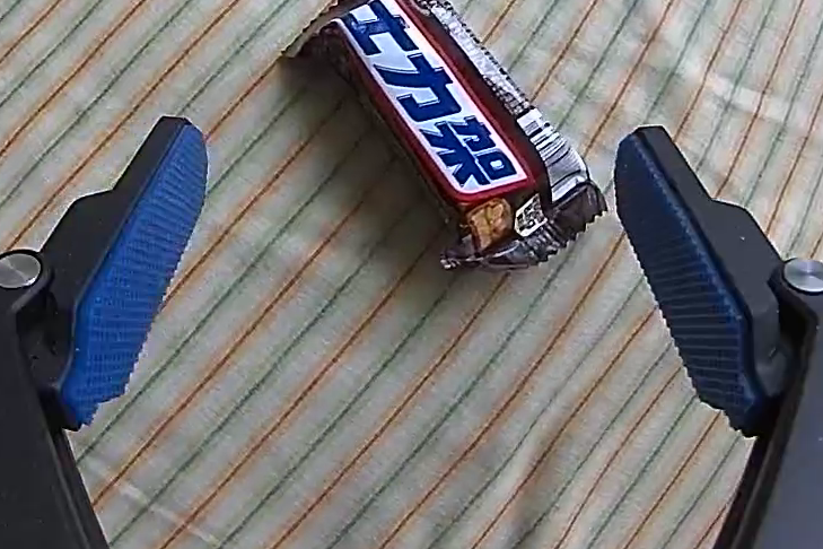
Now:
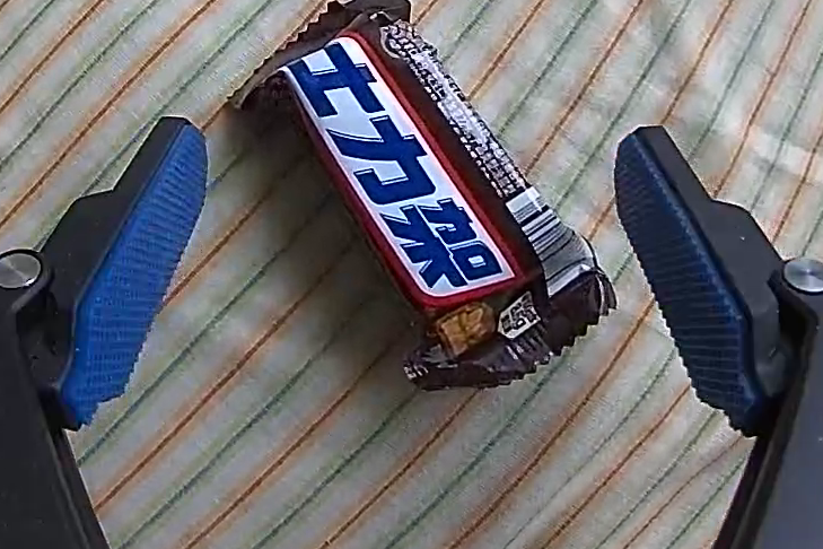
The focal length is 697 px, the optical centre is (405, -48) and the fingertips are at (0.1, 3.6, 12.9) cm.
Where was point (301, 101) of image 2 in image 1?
[351, 43]
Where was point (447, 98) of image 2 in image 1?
[465, 41]
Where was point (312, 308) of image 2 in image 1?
[359, 221]
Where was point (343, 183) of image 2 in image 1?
[387, 107]
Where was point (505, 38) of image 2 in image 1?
[505, 2]
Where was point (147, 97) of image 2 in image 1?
[212, 54]
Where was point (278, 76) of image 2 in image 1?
[329, 27]
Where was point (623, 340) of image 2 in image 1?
[615, 242]
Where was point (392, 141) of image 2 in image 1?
[425, 73]
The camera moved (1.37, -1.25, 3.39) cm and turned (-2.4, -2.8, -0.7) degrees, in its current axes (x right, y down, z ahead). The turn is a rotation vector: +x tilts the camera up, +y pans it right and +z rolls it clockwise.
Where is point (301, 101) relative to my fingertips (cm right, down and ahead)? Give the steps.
Match in image 1: (351, 43)
Lens distortion: small
Corrected for the turn = (351, 43) rotated by (2.4, 2.8, 0.7) degrees = (384, 13)
Parallax in y = 13 - 101 = -88 px
Pixels from centre = 13 - (-48) = 61 px
Depth = (focal length * move down - pixels from centre * move ahead) / parallax = (697 * (-1.25) - 61 * 3.39) / (-88) = (-871.25 - 206.79) / (-88) = -1078.04 / (-88) = 12.3 cm
Right of the camera = (x - centre x) * depth / focal length = (301 - 405) * 12.3 / 697 = -1.8 cm
Down from the camera = (y - centre y) * depth / focal length = (101 - (-48)) * 12.3 / 697 = 2.6 cm
From the fingertips = (right, down, depth) - fingertips = (-1.8, 2.6, 12.3) - (0.1, 3.6, 12.9) = (-1.9, -1.0, -0.6) cm
Between the fingers? maybe
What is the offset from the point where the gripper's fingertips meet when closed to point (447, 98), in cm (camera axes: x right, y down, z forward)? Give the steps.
Match in image 1: (465, 41)
Lens distortion: small
Corrected for the turn = (465, 41) rotated by (2.4, 2.8, 0.7) degrees = (498, 13)
Parallax in y = 13 - 98 = -85 px
Pixels from centre = 13 - (-48) = 61 px
Depth = (focal length * move down - pixels from centre * move ahead) / parallax = (697 * (-1.25) - 61 * 3.39) / (-85) = (-871.25 - 206.79) / (-85) = -1078.04 / (-85) = 12.7 cm
Right of the camera = (x - centre x) * depth / focal length = (447 - 405) * 12.7 / 697 = 0.8 cm
Down from the camera = (y - centre y) * depth / focal length = (98 - (-48)) * 12.7 / 697 = 2.7 cm
From the fingertips = (right, down, depth) - fingertips = (0.8, 2.7, 12.7) - (0.1, 3.6, 12.9) = (0.7, -0.9, -0.2) cm
Between the fingers? yes
